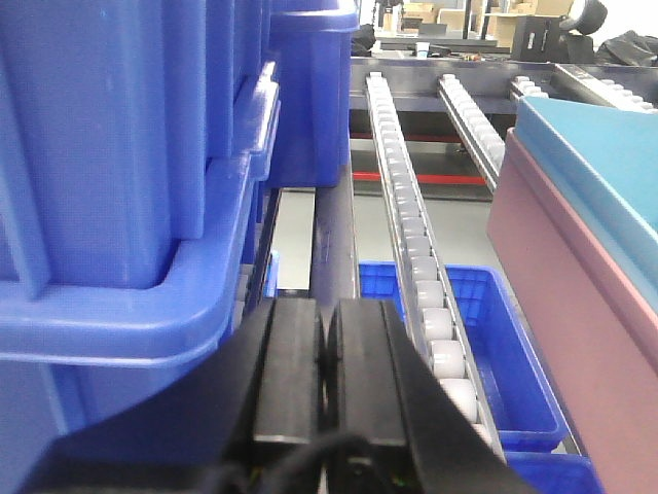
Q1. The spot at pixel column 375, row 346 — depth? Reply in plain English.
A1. I'd estimate 3.8 inches.

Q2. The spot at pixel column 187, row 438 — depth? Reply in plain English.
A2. I'd estimate 2.5 inches.

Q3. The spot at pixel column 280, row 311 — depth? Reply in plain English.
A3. I'd estimate 4.3 inches.

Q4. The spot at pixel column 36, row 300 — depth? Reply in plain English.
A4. I'd estimate 6.3 inches.

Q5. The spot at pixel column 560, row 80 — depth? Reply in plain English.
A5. I'd estimate 40.3 inches.

